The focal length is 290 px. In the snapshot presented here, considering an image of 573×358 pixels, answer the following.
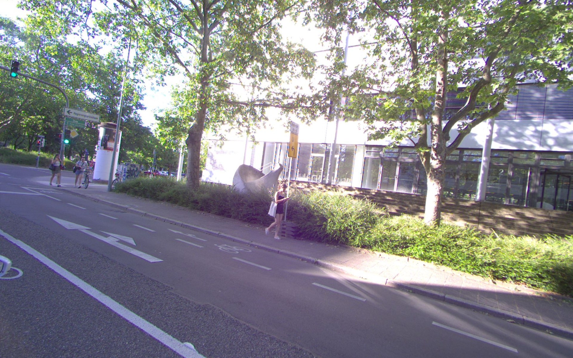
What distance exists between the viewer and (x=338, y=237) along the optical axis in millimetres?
8724

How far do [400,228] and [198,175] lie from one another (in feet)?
30.0

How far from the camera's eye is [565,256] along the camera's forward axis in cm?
666

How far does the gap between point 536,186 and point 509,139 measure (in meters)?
2.89

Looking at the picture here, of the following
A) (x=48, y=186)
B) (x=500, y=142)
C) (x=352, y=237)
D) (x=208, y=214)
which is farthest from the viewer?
(x=500, y=142)

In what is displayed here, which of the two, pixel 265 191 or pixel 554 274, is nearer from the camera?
pixel 554 274

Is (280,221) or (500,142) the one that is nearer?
(280,221)

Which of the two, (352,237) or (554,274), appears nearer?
(554,274)

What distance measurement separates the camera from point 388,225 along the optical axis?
340 inches

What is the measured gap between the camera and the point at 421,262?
750cm

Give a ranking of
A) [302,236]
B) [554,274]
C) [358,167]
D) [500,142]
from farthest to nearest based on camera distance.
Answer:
[358,167] > [500,142] > [302,236] > [554,274]

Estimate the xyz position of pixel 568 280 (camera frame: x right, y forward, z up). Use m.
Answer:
(5.86, 6.16, -1.88)

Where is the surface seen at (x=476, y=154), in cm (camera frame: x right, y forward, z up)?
(1418, 2213, 237)

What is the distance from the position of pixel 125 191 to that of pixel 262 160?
44.6 feet

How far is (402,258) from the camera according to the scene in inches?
304

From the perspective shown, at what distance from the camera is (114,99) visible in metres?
40.4

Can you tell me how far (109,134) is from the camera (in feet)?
67.5

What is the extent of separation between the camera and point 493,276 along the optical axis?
680 centimetres

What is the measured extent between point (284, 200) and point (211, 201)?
4.15 metres

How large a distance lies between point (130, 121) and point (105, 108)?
10.5 feet

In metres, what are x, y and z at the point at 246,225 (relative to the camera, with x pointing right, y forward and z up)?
(-1.47, 10.55, -1.34)

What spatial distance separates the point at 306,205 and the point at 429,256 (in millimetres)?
3915

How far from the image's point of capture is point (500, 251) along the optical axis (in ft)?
23.3
